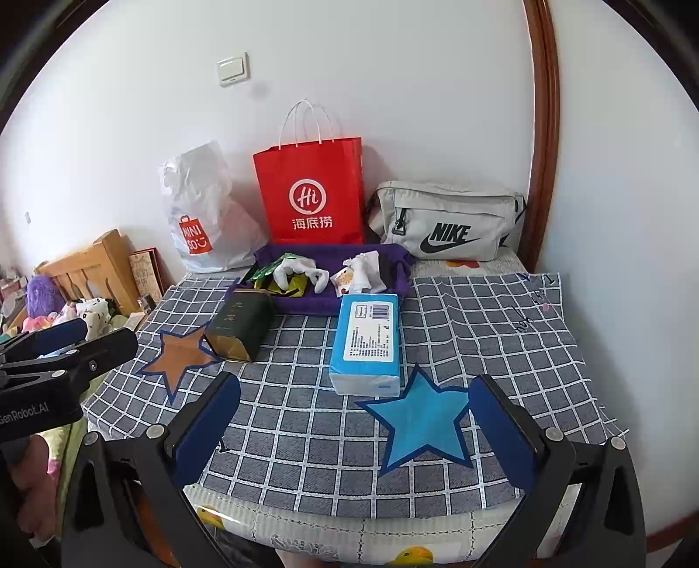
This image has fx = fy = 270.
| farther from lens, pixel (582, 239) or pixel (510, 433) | Pixel (582, 239) |
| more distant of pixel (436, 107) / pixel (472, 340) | Pixel (436, 107) |
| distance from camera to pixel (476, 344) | 398 mm |
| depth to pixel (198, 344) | 444 mm |
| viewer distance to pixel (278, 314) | 499 mm |
